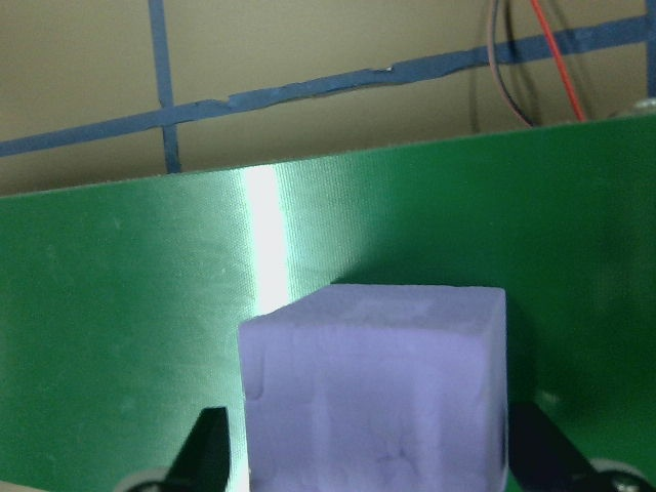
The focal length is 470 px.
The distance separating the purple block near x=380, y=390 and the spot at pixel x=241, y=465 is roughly 10.3 centimetres.
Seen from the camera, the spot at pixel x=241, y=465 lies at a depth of 19.1 centimetres.
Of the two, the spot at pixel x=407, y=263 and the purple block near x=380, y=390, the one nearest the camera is the purple block near x=380, y=390.
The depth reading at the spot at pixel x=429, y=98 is 21.5 centimetres.
